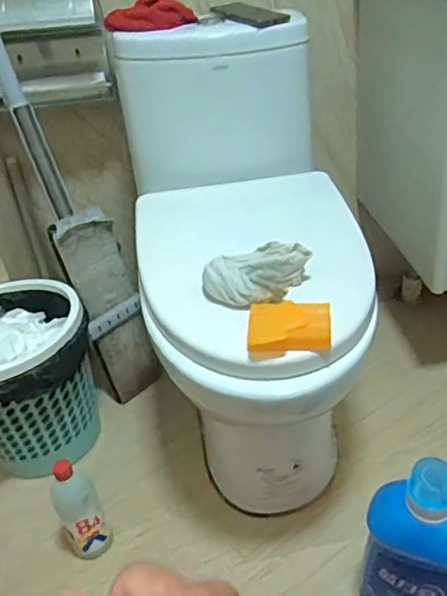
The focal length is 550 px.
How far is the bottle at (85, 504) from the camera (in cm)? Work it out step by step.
Edges: (60, 459), (97, 557)
Real size ≈ 16.3 cm
Apparent size = √((97 - 60)² + (557 - 459)²) = 105 px
Depth = focal length × real size / apparent size = 550 × 16.3 / 105 = 85.4 cm
